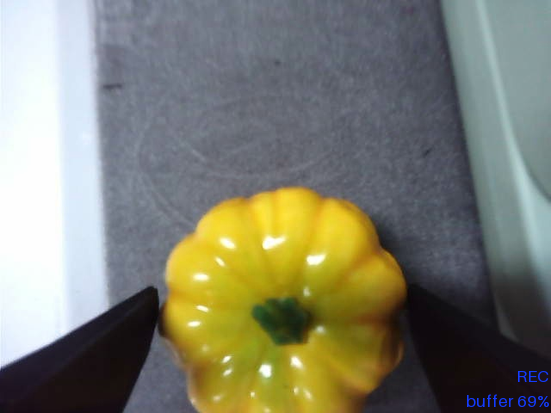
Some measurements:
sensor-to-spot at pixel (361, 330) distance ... 10.7 cm
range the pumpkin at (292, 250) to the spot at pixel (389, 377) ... 8.5 cm
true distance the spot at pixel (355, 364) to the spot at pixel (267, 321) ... 2.6 cm
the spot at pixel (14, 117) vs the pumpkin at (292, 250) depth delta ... 6.9 cm
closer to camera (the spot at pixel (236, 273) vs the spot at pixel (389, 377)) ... the spot at pixel (236, 273)
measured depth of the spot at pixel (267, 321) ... 10.2 cm
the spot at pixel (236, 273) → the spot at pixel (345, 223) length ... 3.5 cm
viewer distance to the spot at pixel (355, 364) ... 10.5 cm
